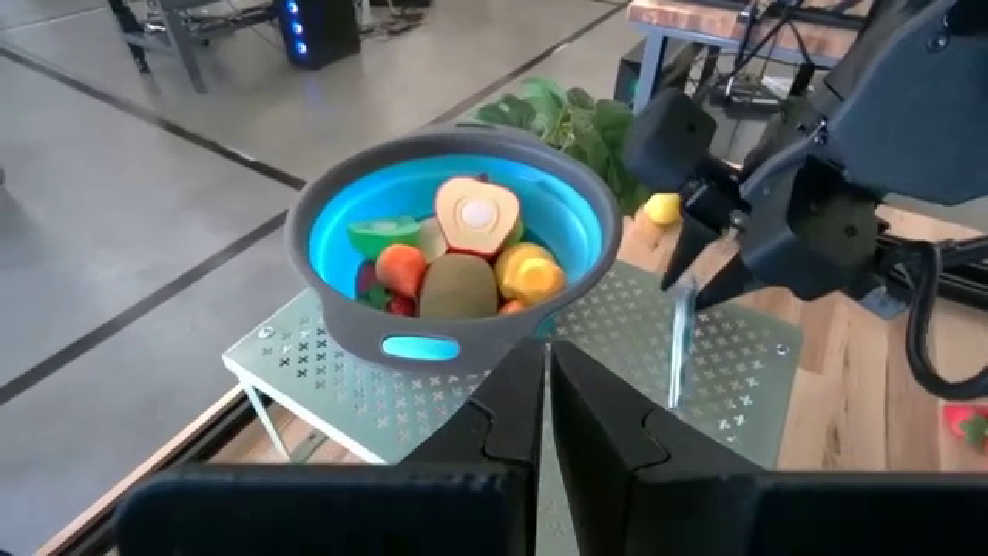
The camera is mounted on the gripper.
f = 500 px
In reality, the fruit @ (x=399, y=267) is 3.0 centimeters wide.
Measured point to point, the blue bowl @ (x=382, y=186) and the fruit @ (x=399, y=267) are 8.4 centimeters apart.
